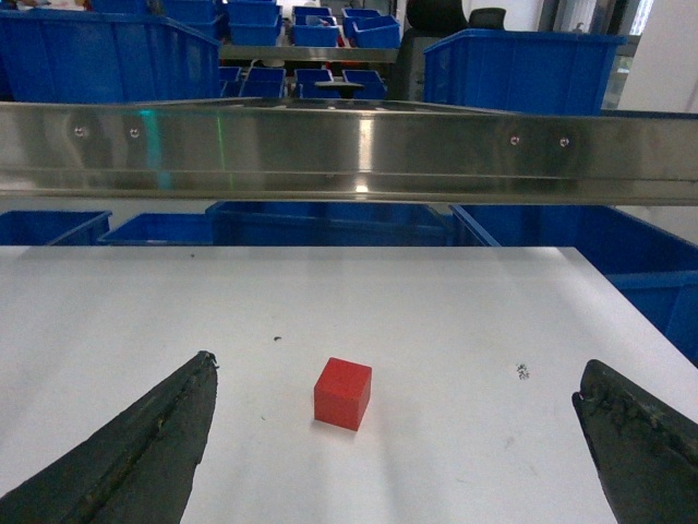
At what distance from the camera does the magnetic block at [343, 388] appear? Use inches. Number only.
12.5
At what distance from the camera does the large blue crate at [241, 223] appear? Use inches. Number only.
32.2
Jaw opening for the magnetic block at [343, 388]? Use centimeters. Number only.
4.1
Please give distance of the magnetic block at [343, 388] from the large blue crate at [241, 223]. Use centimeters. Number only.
56.9
